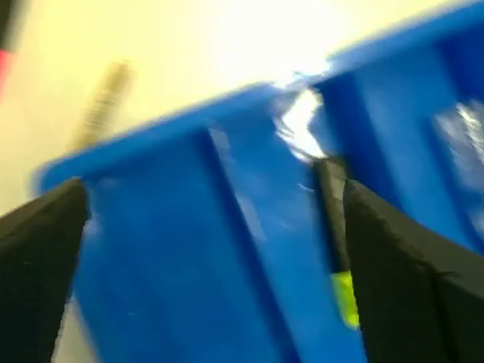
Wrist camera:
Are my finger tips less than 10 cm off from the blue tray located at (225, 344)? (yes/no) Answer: no
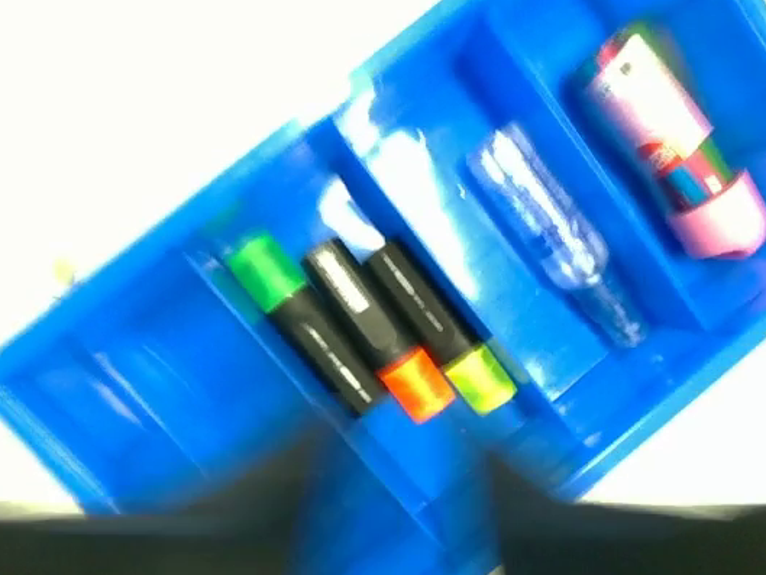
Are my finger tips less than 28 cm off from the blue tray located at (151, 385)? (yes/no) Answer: yes
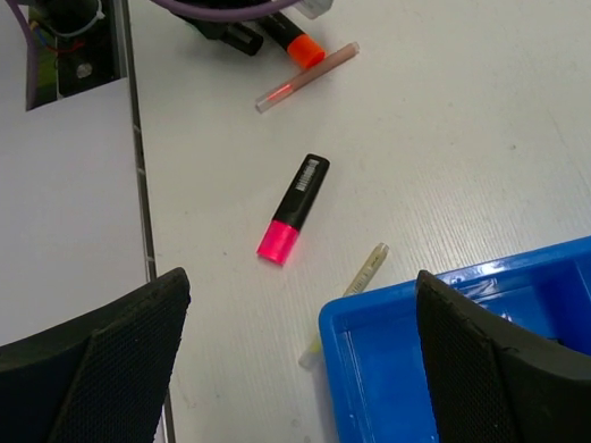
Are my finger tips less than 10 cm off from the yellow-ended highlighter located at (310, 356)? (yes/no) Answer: no
